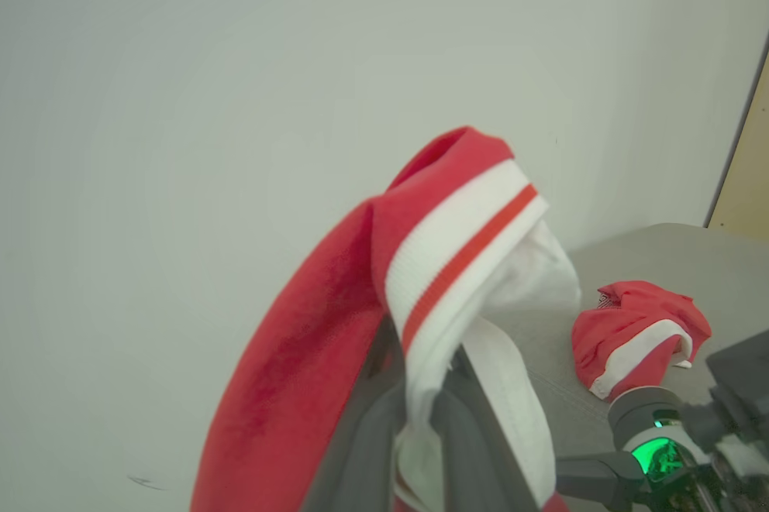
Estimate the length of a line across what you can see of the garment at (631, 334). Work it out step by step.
Physical size ≈ 17.4 cm
Edge pixels: (574, 354), (701, 312)
Size in pixels = √((701 - 574)² + (354 - 312)²) = 134 px
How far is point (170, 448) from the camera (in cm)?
48.9
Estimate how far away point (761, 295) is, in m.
0.711
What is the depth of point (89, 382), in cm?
39.7
